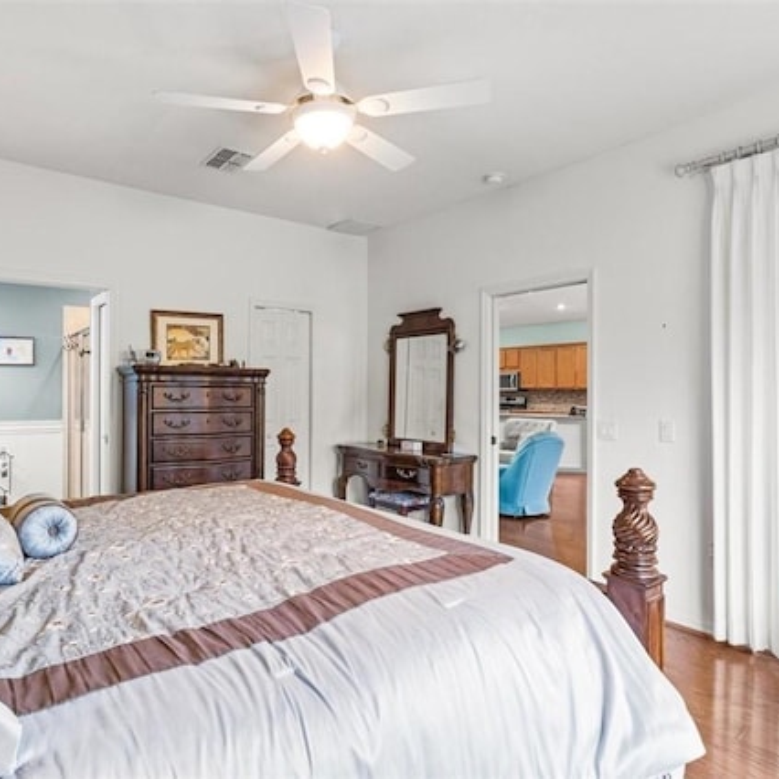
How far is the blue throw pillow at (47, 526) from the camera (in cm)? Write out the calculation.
Edge pixels: (10, 522), (78, 522)
True size ≈ 20.3 cm
Size in the image = 78 − 10 = 68 px
Focal length ≈ 580 px
Distance from the camera = focal length × true size ÷ size in the image = 580 × 20.3 ÷ 68 = 173.1 cm
